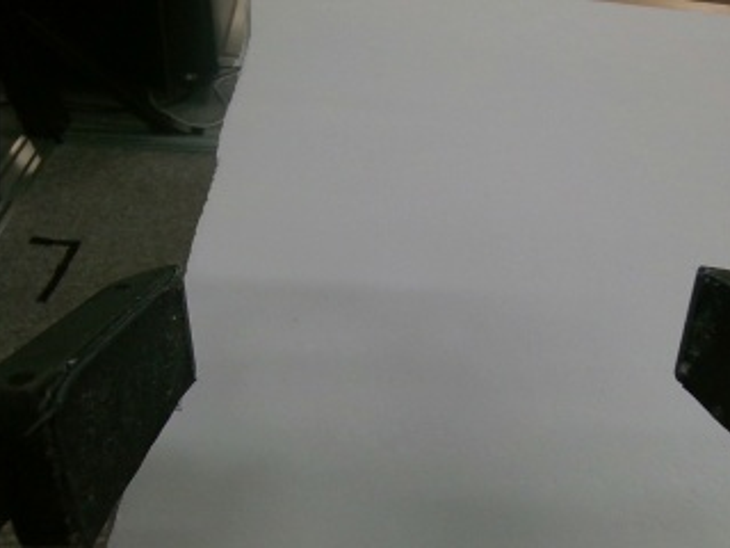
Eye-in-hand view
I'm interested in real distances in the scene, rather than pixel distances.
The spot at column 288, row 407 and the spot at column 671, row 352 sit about 0.142 metres from each other.
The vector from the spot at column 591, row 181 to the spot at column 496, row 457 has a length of 0.158 metres.
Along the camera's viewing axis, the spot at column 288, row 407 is 0.155 metres out.
